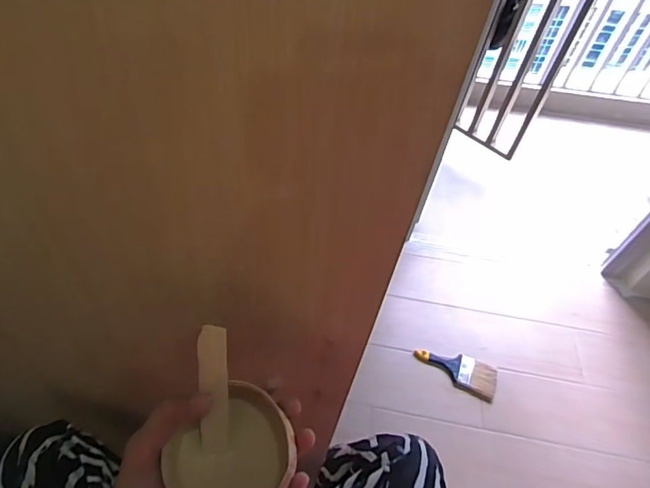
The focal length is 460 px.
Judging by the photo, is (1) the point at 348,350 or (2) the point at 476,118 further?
(2) the point at 476,118

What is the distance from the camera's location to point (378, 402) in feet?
4.754

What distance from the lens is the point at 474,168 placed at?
1.937m

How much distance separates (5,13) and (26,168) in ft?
0.596

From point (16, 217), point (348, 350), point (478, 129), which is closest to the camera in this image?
point (348, 350)

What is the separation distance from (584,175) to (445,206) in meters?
0.508

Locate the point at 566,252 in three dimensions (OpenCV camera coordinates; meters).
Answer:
(0.909, 0.026, 1.864)

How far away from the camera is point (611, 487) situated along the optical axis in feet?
4.227

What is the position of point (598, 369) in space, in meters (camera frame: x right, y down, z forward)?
(0.823, 0.375, 1.524)

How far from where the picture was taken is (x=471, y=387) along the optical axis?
144.2 cm

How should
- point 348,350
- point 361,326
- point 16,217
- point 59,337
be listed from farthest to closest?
point 59,337 → point 16,217 → point 348,350 → point 361,326

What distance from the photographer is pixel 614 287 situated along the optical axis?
5.599ft

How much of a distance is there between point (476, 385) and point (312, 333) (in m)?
1.191

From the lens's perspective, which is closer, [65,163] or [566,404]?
[65,163]

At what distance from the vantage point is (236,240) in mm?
313

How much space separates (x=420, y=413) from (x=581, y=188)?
1077mm

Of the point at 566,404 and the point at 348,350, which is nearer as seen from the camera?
the point at 348,350

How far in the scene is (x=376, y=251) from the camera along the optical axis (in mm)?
284

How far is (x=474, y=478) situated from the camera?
54.01 inches

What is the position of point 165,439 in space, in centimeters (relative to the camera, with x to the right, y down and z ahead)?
(-10.7, 12.9, 31.0)

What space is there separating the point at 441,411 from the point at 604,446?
0.405 m

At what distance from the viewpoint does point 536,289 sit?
70.59 inches

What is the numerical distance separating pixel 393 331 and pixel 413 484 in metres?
0.887
